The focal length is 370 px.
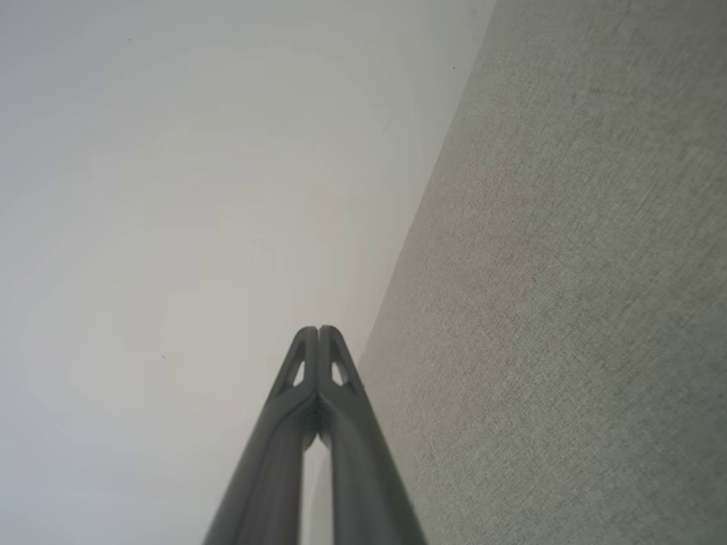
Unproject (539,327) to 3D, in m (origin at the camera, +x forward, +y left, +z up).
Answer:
(0.198, -0.086, -0.027)

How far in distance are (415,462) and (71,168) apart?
0.526 metres

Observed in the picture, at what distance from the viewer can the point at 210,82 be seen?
458 millimetres

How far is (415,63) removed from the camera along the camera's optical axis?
1.616 feet

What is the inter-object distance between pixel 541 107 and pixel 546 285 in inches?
4.08

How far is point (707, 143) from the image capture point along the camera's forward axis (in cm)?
13.7

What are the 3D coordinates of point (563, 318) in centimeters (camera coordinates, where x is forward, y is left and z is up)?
(18.5, -9.1, -2.1)

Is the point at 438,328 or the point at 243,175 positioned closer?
the point at 438,328

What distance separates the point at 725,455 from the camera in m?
0.121

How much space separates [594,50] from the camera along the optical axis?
7.62 inches

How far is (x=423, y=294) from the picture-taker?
32.8 cm

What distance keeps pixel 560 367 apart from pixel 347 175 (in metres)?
0.398

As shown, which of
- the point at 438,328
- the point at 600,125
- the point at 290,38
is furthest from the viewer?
the point at 290,38

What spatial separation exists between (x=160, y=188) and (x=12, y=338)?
1.193 feet

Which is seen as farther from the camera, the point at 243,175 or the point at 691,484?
the point at 243,175

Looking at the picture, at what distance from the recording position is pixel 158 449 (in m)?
0.701

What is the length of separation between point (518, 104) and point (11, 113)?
544 mm

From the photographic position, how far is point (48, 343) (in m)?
0.547

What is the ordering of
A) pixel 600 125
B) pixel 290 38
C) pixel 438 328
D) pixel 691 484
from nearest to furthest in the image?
pixel 691 484 → pixel 600 125 → pixel 438 328 → pixel 290 38

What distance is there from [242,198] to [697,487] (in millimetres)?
505

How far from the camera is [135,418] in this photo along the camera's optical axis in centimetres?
65.6

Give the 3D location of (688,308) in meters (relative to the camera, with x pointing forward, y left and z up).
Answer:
(0.137, -0.108, -0.012)

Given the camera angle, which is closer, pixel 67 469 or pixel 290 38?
pixel 290 38
